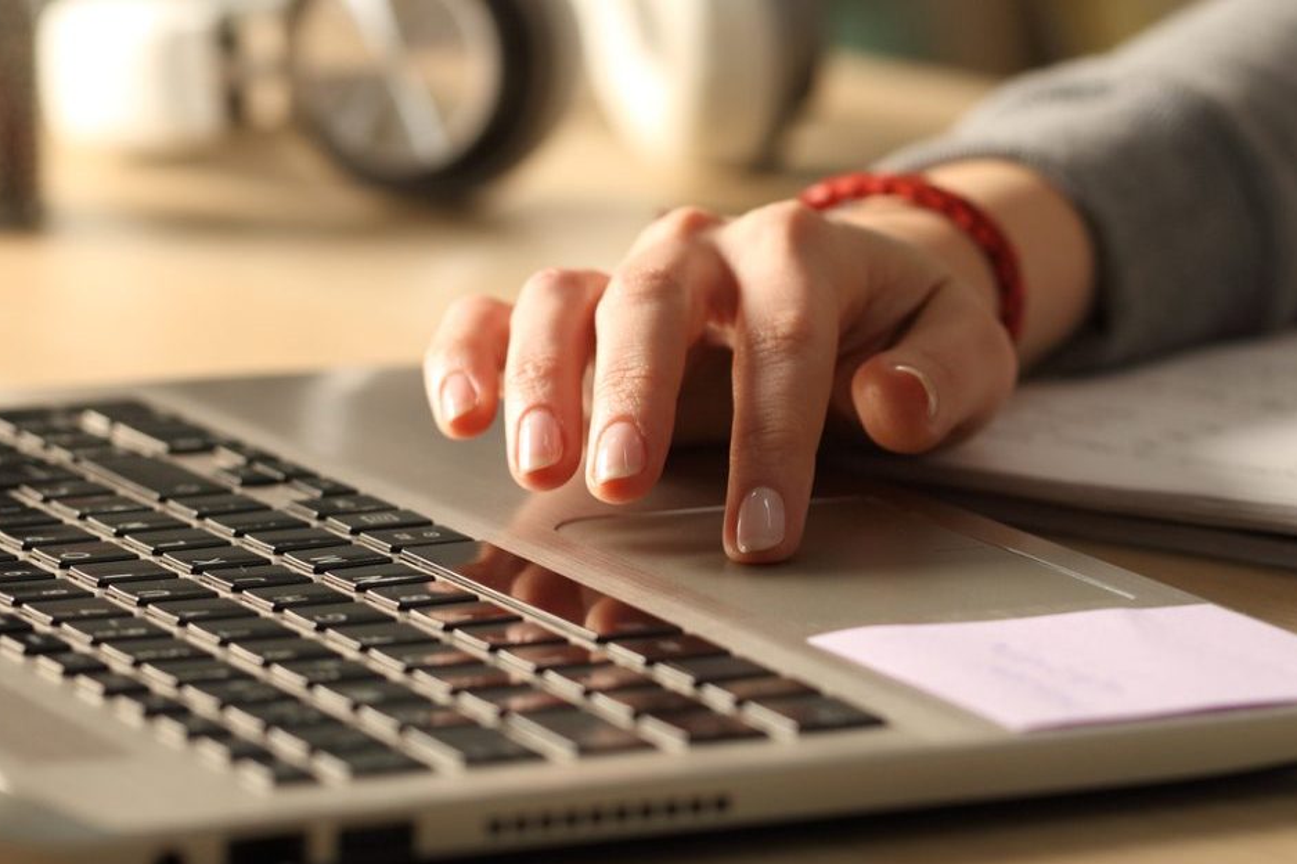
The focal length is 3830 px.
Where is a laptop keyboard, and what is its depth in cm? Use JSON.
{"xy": [245, 594], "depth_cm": 65.5}
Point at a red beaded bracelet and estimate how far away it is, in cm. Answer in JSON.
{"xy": [947, 211], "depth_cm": 89.3}
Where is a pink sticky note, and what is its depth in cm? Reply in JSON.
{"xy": [1112, 662], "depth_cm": 64.1}
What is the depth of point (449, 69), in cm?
119.8
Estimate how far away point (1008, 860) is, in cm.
60.4
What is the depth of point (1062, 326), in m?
0.908
